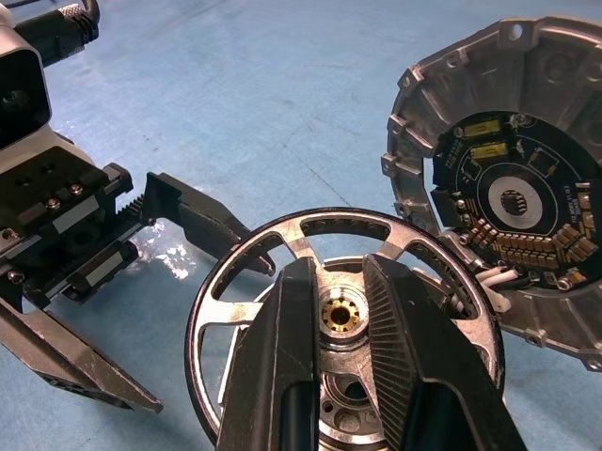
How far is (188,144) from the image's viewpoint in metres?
0.287

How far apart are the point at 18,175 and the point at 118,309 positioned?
8.3 centimetres

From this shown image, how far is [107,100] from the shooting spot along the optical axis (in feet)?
1.176

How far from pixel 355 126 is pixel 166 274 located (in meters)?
0.162

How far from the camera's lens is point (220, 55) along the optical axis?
0.375m

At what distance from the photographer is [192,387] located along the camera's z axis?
0.095 metres

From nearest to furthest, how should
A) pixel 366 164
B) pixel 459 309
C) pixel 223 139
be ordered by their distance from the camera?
pixel 459 309 < pixel 366 164 < pixel 223 139

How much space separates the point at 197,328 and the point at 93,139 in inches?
10.98

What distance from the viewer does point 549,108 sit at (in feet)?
0.261

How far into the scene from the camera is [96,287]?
0.570 ft

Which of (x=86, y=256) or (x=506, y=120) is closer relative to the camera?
(x=506, y=120)

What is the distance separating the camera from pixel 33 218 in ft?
0.460

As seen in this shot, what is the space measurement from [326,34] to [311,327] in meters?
0.360

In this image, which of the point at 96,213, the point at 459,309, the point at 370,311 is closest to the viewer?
the point at 370,311

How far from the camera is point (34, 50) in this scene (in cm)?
12.4

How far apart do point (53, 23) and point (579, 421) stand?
242mm

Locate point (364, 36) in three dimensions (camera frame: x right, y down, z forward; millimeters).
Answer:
(65, -180, 348)

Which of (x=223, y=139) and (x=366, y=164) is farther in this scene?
(x=223, y=139)

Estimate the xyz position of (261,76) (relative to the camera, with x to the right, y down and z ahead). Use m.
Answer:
(-0.030, -0.136, 0.334)

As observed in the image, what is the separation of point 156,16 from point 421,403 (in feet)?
1.831

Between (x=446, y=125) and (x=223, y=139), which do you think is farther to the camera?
(x=223, y=139)

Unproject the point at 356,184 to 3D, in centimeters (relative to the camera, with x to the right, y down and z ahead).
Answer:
(3.7, -2.6, 22.8)

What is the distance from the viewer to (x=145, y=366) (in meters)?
0.175
